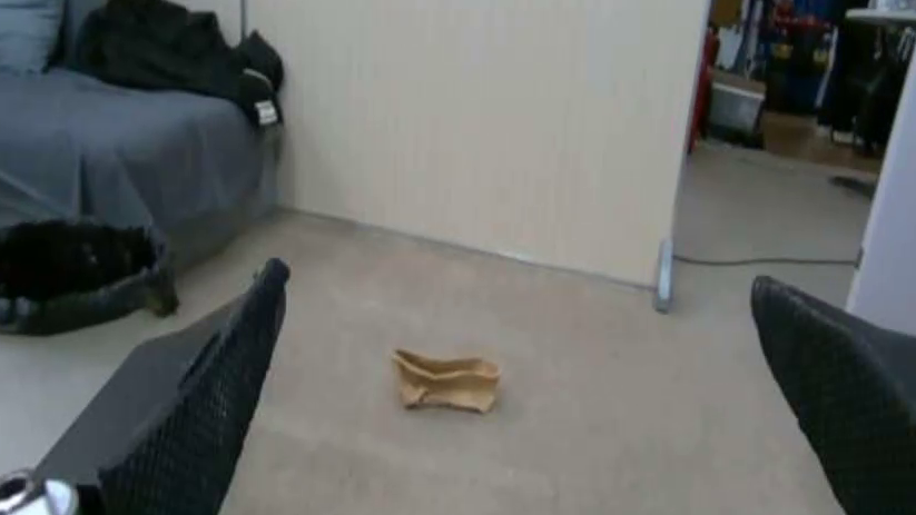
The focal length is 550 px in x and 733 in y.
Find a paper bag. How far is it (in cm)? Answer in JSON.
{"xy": [447, 382], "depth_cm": 98.4}
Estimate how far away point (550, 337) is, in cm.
126.5
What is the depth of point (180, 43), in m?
1.503
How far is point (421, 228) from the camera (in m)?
1.682
